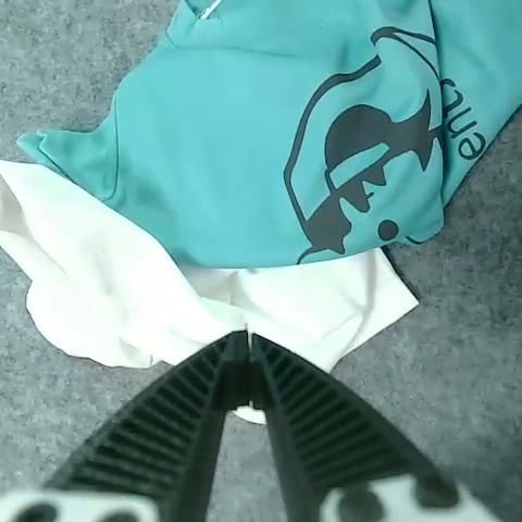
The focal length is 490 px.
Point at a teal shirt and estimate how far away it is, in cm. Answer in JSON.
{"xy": [284, 133], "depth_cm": 22.9}
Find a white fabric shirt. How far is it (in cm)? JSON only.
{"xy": [110, 299], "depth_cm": 21.8}
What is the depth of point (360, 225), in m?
0.23
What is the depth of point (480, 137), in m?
0.23
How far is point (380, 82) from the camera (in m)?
0.22
